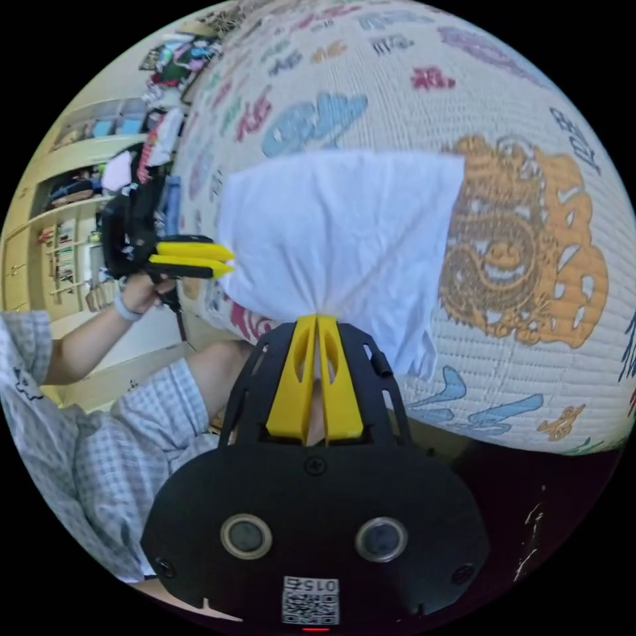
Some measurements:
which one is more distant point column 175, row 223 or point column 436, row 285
Point column 175, row 223.
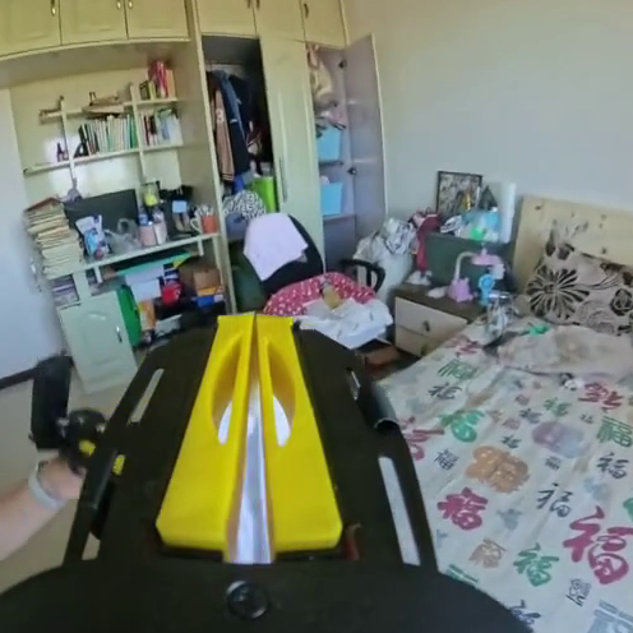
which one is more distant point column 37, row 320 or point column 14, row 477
Point column 37, row 320.
